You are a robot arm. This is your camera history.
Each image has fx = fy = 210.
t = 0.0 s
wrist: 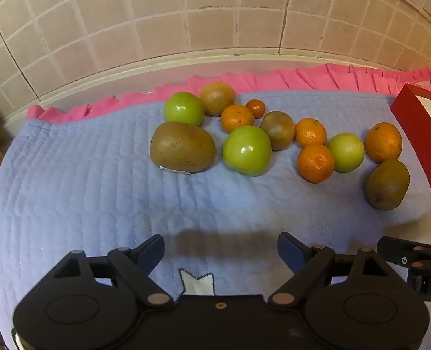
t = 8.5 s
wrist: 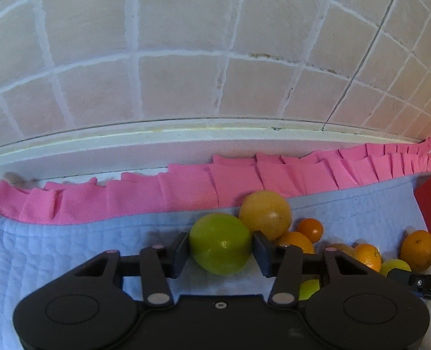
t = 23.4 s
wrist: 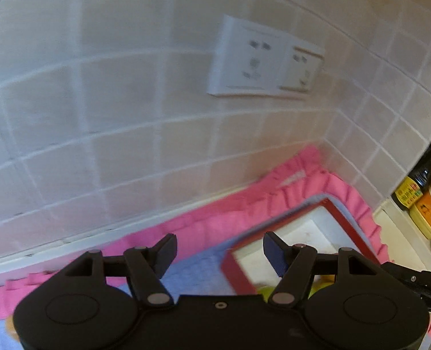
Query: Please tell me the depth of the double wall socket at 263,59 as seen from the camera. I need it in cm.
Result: Close to 20.3 cm.
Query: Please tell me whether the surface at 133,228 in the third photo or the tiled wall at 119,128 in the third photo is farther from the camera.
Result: Looks like the surface at 133,228 in the third photo.
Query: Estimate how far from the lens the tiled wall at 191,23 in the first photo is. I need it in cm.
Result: About 24.6 cm.
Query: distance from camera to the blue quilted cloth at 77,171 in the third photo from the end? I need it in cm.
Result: I'd say 18.7 cm.
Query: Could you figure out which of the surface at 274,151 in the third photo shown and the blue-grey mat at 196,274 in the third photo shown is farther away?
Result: The surface at 274,151 in the third photo shown is more distant.
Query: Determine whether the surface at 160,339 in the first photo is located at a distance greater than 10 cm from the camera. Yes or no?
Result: no
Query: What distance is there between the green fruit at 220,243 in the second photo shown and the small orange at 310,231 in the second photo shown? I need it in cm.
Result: Roughly 9.7 cm in a straight line.
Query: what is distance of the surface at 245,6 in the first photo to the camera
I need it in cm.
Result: About 22.8 cm.
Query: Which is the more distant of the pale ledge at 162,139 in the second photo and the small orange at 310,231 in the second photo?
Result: The pale ledge is the more distant one.
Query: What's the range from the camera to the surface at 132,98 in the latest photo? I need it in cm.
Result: Maybe 17.2 cm.
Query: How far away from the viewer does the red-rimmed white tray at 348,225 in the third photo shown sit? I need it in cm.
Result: Around 31.3 cm.
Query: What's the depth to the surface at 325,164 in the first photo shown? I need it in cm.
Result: About 19.5 cm.
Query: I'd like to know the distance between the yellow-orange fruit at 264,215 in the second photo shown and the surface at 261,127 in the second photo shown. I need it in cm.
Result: Just about 11.4 cm.
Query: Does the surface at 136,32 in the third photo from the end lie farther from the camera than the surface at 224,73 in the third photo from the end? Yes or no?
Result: no
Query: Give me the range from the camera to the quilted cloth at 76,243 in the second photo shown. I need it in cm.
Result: Roughly 13.7 cm from the viewpoint.
